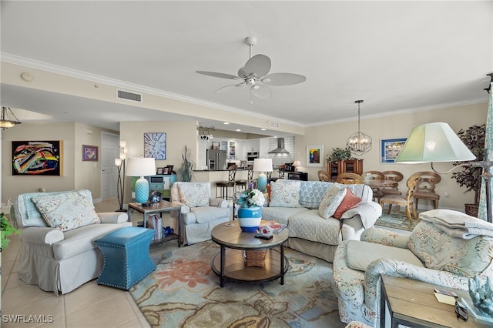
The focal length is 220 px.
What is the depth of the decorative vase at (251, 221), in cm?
248.2
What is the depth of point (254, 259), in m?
2.473
